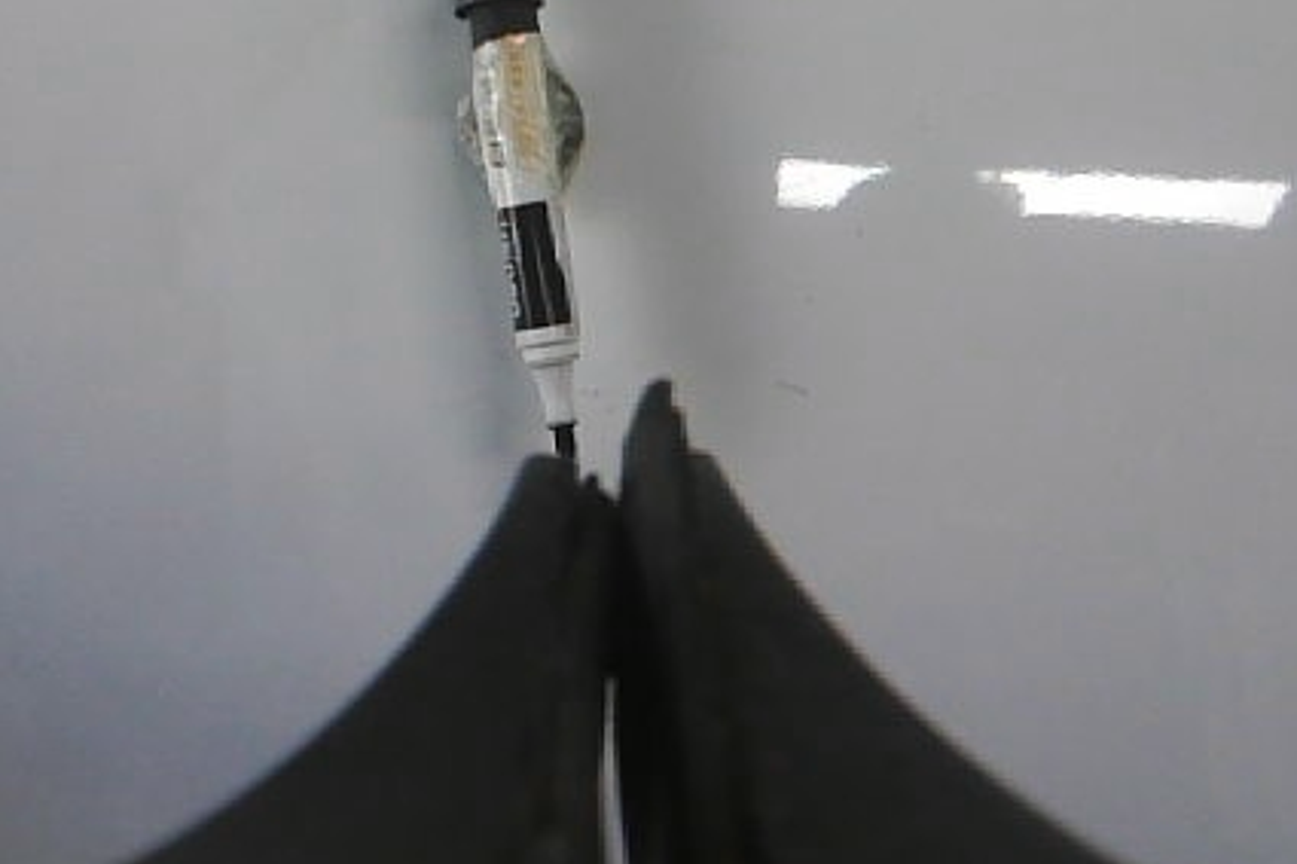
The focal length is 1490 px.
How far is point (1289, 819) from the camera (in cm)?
34.5
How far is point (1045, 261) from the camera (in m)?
0.36
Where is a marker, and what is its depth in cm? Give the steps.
Position in the image: (523, 102)
Opposite edges: (482, 169), (563, 154)
Size in pixels = sqrt((563 - 482)^2 + (169 - 154)^2) = 82 px
Real size ≈ 1.9 cm
Distance = focal length * real size / size in pixels = 1490 * 1.9 / 82 = 34.5 cm
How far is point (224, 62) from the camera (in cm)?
36.8
